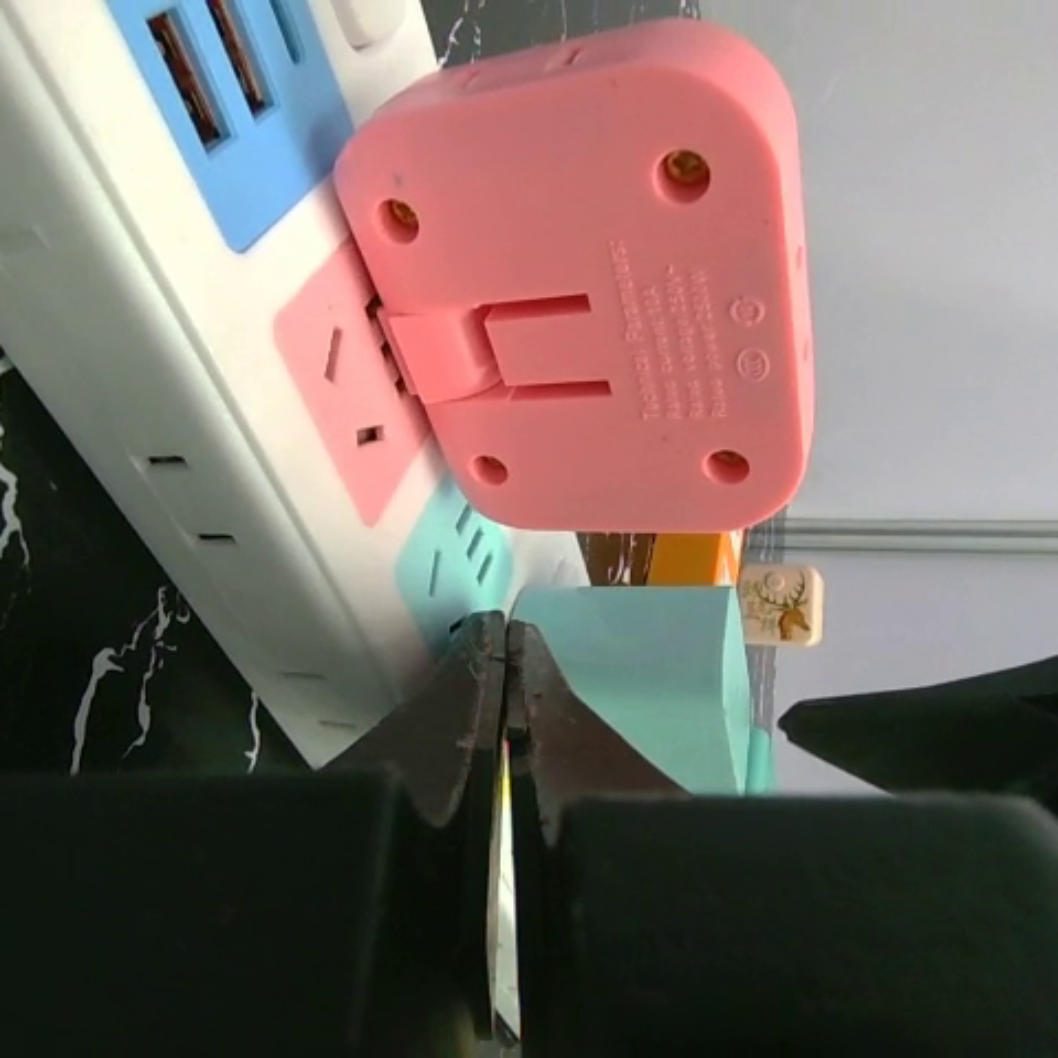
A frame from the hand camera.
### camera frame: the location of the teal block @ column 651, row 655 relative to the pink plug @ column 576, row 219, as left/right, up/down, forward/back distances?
0.7in right, then 2.3in down, then 2.1in forward

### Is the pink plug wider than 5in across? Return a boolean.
False

